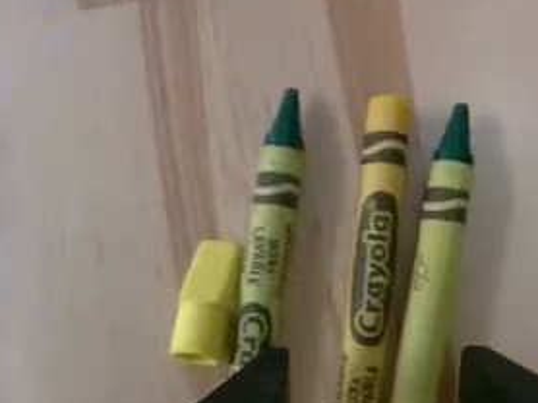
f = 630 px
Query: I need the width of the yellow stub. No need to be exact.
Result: 11 millimetres
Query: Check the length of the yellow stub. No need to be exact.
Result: 24 millimetres
